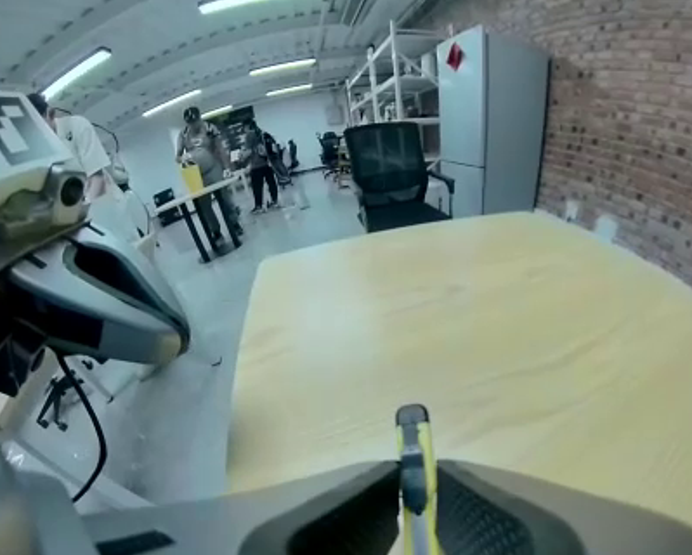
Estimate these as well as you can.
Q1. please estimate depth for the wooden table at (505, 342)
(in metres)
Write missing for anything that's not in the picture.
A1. 0.19 m

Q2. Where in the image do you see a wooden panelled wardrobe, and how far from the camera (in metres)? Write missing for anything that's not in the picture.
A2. missing

